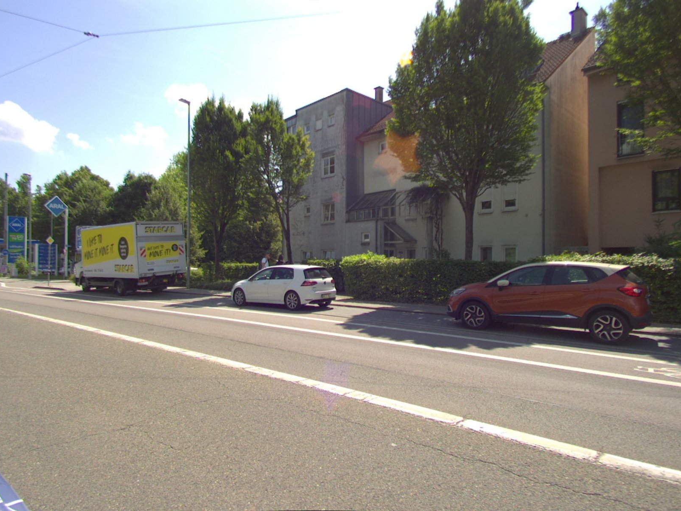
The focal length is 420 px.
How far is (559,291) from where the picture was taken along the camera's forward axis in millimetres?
9018

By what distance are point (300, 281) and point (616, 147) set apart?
42.8ft

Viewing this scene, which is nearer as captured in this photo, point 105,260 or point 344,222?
point 105,260

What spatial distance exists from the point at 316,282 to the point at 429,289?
409 cm

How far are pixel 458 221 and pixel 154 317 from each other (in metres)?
14.9

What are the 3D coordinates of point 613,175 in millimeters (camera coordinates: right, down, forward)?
(10461, -2998, 16923)

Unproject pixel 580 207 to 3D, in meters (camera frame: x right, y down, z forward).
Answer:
(11.36, -2.22, 20.90)

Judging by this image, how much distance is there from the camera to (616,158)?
54.5 ft

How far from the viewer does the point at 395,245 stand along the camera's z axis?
78.4 ft

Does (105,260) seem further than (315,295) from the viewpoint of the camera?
Yes

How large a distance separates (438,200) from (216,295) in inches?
463

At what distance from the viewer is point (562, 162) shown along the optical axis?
1931 cm

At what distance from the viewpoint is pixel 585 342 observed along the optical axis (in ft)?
28.6

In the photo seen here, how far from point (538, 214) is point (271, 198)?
12075mm

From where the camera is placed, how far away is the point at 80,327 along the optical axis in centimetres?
943

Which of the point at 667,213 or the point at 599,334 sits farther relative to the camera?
the point at 667,213

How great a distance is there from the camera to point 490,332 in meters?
9.78

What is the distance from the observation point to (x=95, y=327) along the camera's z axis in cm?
967

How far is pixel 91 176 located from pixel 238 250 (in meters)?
40.7

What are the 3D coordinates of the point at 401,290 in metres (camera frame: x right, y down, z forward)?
(2.17, 1.24, 15.53)

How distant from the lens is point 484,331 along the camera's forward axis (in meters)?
9.94

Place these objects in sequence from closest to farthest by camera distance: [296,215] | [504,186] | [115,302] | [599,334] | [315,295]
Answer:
1. [599,334]
2. [315,295]
3. [115,302]
4. [504,186]
5. [296,215]

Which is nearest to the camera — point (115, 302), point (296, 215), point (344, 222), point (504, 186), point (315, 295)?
point (315, 295)
